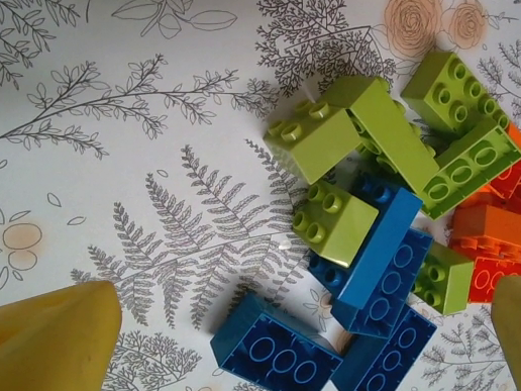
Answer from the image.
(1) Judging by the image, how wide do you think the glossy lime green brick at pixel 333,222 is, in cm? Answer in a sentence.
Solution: The physical width of the glossy lime green brick at pixel 333,222 comes out to 3.5 cm.
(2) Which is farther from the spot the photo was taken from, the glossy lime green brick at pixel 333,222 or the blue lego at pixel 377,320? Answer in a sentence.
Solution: Out of the glossy lime green brick at pixel 333,222 and the blue lego at pixel 377,320, the one further from the camera is the blue lego.
